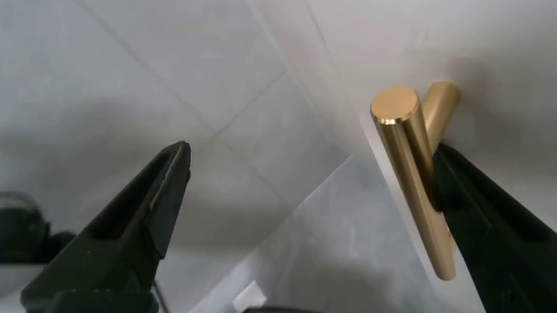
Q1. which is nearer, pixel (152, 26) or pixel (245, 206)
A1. pixel (152, 26)

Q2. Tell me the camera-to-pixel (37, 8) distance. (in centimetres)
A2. 41.6

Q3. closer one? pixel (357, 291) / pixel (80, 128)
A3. pixel (80, 128)

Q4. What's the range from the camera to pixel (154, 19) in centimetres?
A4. 47.8

